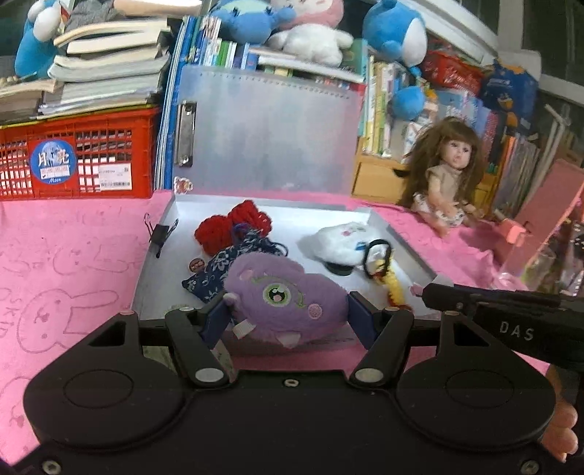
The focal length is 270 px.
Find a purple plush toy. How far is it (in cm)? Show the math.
Position in the image: (288, 307)
Opposite edges: (225, 289), (347, 315)
Size in the image = sqrt((347 - 225)^2 + (315 - 289)^2) = 125 px
True size ≈ 6.5 cm
Distance from the camera = focal length * true size / size in the image = 270 * 6.5 / 125 = 14.0 cm
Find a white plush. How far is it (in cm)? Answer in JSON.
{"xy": [311, 42], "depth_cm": 42.8}
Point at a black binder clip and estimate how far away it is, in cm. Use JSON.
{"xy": [159, 233], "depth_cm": 25.3}
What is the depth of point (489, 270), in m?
0.363
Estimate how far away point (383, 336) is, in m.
0.079
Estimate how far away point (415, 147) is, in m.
0.524
